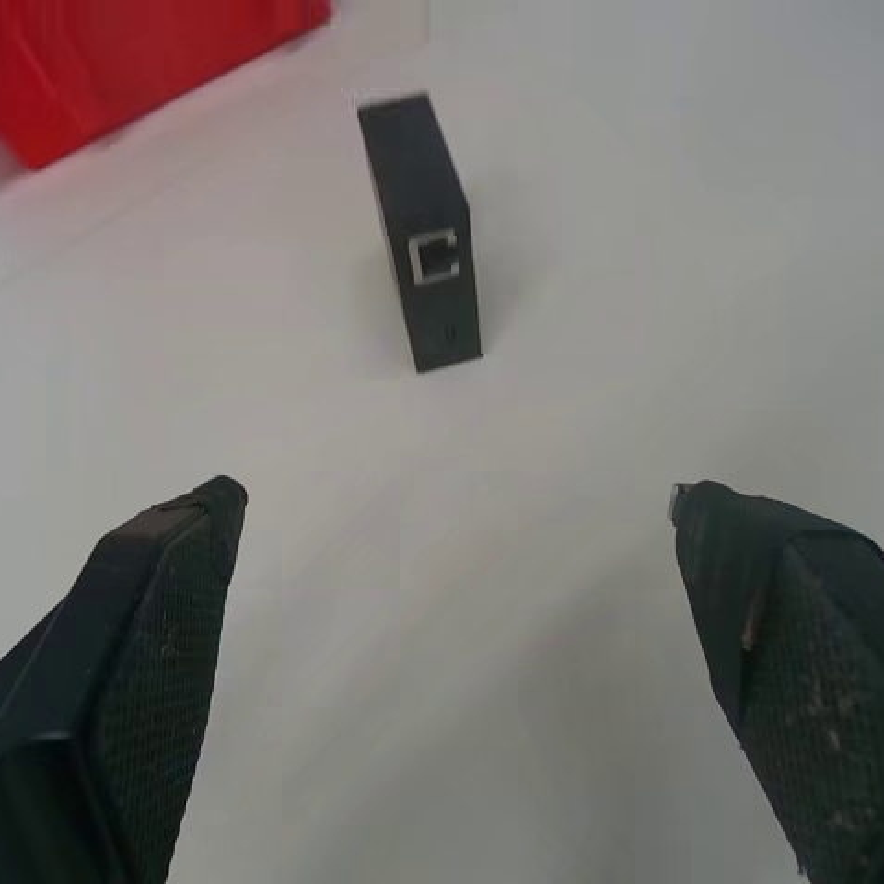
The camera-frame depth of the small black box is 16 cm.
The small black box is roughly 2 cm across.
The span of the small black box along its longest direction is 7 cm.
